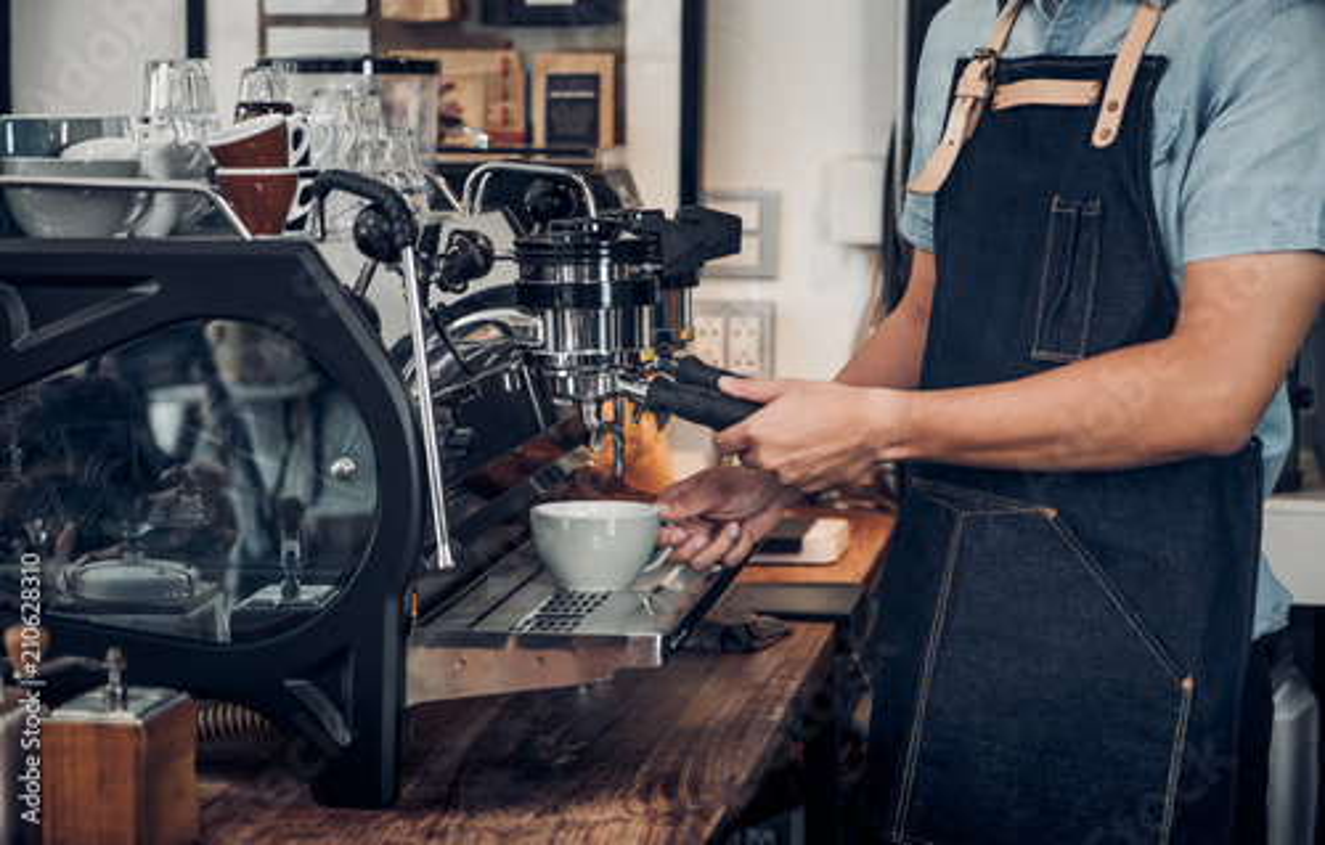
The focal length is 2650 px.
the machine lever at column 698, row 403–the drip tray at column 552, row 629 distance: 0.23m
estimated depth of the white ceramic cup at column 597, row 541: 2.21m
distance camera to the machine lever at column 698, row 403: 2.18m
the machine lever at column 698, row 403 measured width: 0.03m
